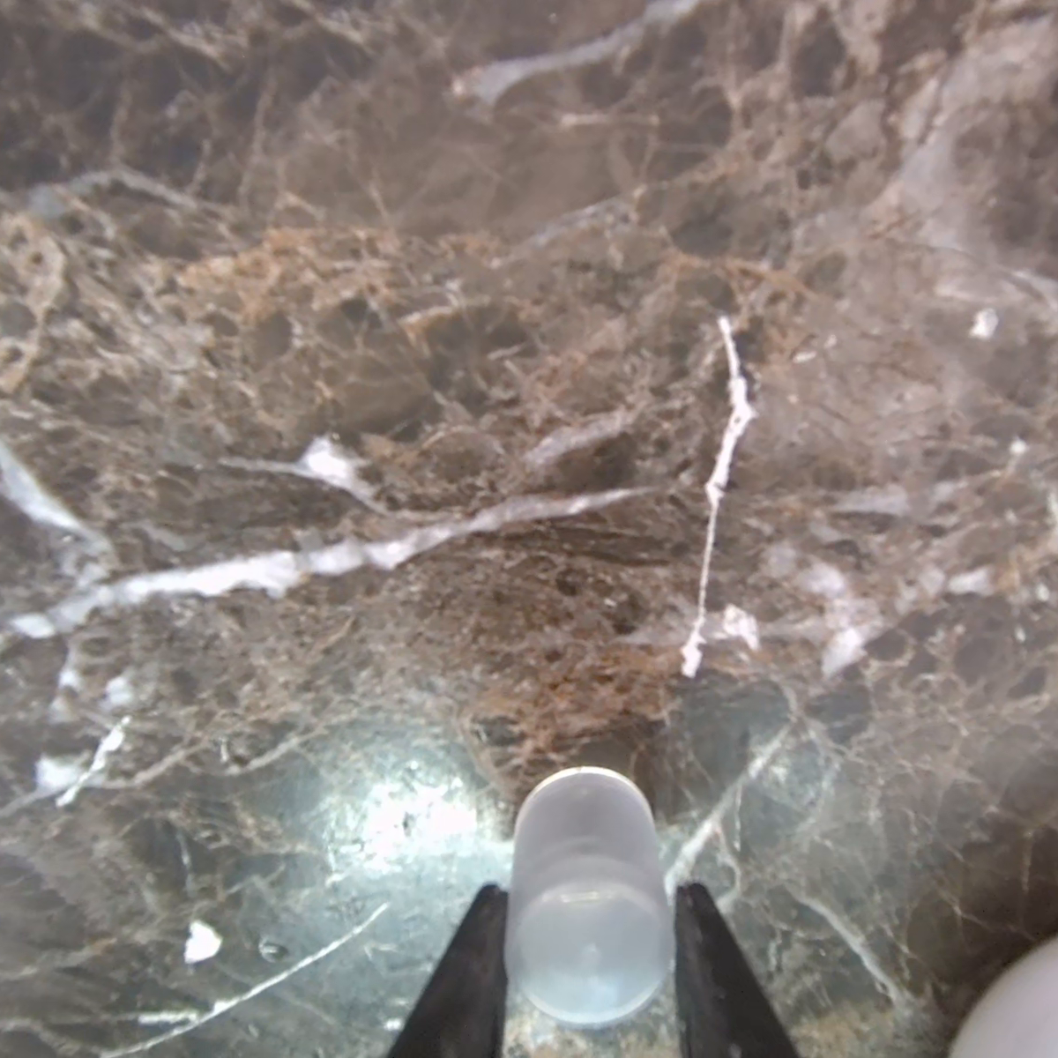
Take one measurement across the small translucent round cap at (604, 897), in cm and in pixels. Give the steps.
Actual span ≈ 2.4 cm
Edge pixels: (510, 893), (666, 901)
Apparent span = √((666 - 510)² + (901 - 893)²) = 156 px
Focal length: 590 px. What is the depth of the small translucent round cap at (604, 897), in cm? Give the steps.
Depth = focal length × actual span / apparent span = 590 × 2.4 / 156 = 9.1 cm
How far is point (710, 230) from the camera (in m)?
0.088
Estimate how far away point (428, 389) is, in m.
0.091
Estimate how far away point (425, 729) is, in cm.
10.3
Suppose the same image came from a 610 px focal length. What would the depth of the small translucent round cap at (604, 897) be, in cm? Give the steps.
Depth = focal length × actual span / apparent span = 610 × 2.4 / 156 = 9.4 cm
